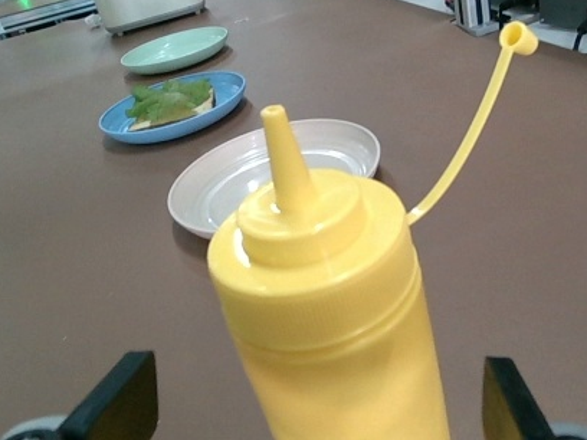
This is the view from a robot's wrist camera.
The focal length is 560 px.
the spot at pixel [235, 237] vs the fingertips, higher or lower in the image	higher
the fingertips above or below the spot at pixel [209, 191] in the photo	below
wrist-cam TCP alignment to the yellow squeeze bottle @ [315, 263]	left 0.00 metres, up 0.04 metres
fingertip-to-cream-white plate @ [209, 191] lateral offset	left 0.13 metres
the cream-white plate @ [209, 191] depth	0.53 metres
